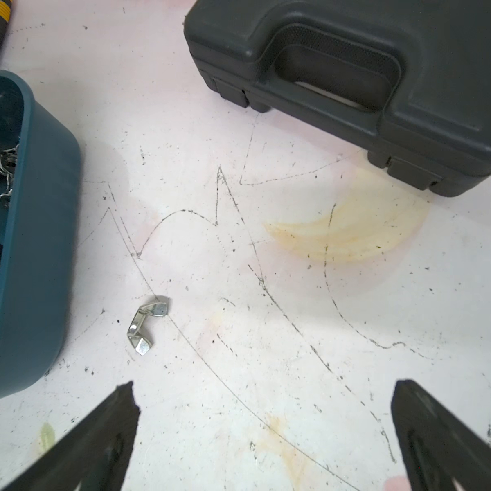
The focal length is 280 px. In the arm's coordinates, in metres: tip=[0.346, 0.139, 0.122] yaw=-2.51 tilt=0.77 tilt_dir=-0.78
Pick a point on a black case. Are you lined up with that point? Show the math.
Black case: at (421, 79)
Going straight down, the gripper lands at: (286, 363)
Gap right in the image ≈ 0.085 m
Gap up in the image ≈ 0.150 m
Image right, in the arm's axes = (cos(yaw), sin(yaw)) = (cos(-2.51), sin(-2.51)) = (-0.807, -0.590)
Image up, in the arm's axes = (-sin(yaw), cos(yaw)) = (0.590, -0.807)
Move = gap right * image right + gap up * image up = 0.085 * (-0.807, -0.590) + 0.150 * (0.590, -0.807) = (0.020, -0.171) m
New position = tip + move = (0.346, 0.139) + (0.020, -0.171) = (0.366, -0.032) m
Length of the move = sqrt(0.020^2 + (-0.171)^2) = 0.172 m
Lined up (within 0.02 m)? 0.172 >= 0.02, so no
